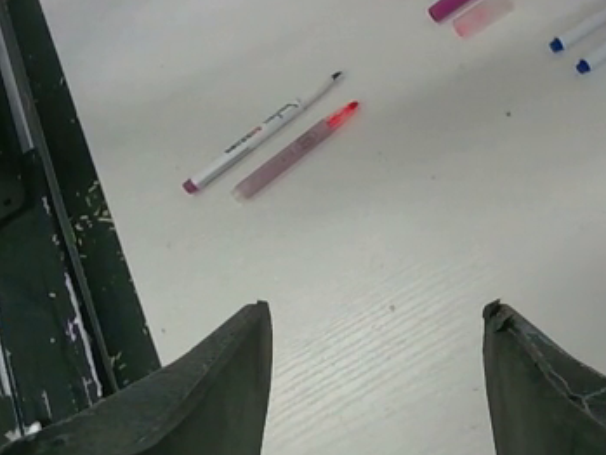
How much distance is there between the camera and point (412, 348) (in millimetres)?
395

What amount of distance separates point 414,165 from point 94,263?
24.0 cm

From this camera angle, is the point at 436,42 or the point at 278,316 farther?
the point at 436,42

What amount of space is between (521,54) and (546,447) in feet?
1.287

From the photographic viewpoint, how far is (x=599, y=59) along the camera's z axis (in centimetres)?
40.9

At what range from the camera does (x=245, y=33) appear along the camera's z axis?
523 millimetres

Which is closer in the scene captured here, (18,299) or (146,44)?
(18,299)

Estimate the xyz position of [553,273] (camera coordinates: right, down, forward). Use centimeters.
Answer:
(14.5, 2.7, 37.9)

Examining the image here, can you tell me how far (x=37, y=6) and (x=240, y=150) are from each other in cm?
27.4

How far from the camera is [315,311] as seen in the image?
425mm

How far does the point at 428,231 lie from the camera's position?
41.6 centimetres

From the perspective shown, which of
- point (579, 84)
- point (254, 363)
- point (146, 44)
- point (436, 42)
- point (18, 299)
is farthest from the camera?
point (146, 44)

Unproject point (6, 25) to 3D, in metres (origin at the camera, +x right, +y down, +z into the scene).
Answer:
(-0.255, -0.175, 0.621)

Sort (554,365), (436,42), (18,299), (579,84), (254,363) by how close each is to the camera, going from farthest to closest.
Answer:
(18,299) > (436,42) > (579,84) > (254,363) > (554,365)

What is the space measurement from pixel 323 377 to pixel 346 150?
0.151m

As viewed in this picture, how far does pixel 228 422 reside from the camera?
0.106 meters

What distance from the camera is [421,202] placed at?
16.72 inches

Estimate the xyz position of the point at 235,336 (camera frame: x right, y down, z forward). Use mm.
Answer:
(-12, 19, 122)

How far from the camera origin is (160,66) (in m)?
0.542

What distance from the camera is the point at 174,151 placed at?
19.99 inches

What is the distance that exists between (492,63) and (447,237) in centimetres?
12.5

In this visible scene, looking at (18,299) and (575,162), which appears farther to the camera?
(18,299)

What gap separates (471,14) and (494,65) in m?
0.044
